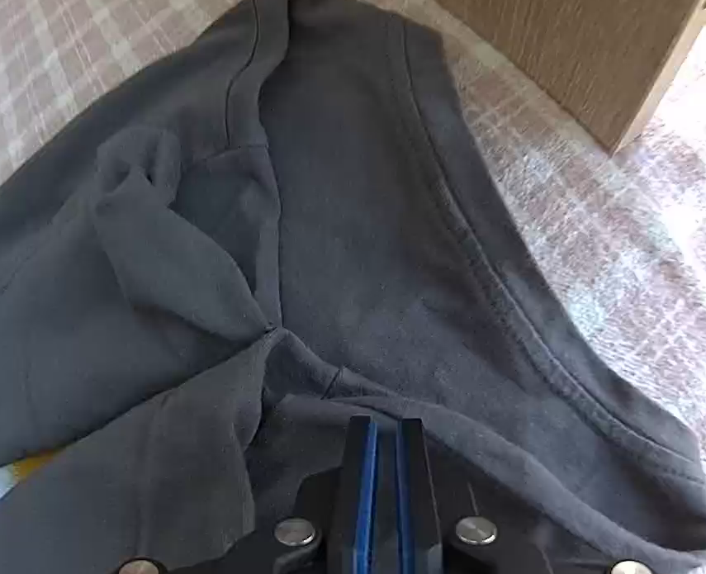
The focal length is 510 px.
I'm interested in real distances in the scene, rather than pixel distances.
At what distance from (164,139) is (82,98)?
0.293 feet

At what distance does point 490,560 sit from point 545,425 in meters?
0.062

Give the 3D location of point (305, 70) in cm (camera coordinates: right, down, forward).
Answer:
(-1.6, -6.7, 14.7)

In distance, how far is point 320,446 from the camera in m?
0.129

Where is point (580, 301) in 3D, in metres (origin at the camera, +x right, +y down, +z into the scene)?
(0.069, 0.004, 0.143)

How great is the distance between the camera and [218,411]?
0.121m

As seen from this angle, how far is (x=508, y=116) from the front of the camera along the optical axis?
0.163m

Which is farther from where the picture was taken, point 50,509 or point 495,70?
point 495,70

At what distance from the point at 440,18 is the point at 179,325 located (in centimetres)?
14.7

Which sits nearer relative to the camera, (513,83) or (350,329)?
(350,329)

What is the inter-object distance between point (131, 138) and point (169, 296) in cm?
5.5

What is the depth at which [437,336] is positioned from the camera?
12.6 cm

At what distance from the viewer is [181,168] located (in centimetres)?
14.6

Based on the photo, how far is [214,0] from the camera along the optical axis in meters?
0.194

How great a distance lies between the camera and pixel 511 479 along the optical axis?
0.113 meters

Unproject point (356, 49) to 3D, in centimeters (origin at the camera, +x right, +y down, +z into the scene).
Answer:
(0.0, -7.4, 14.5)

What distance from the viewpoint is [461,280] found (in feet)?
0.424

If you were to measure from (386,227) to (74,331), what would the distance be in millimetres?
100

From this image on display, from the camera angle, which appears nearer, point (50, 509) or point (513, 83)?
point (50, 509)

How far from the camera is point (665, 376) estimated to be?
132 millimetres

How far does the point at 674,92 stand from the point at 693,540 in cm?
15.7
